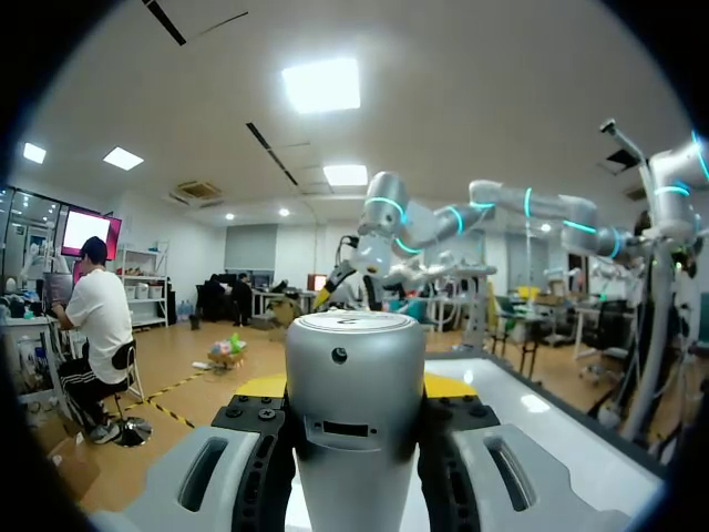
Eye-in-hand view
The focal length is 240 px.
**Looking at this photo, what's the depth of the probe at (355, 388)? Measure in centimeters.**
6.7

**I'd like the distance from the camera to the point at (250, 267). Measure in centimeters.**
528.4

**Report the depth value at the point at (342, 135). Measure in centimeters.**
230.2

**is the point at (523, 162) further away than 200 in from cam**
No.

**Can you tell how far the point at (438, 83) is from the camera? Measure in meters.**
1.387

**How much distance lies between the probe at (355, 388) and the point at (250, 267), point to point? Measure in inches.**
230.7

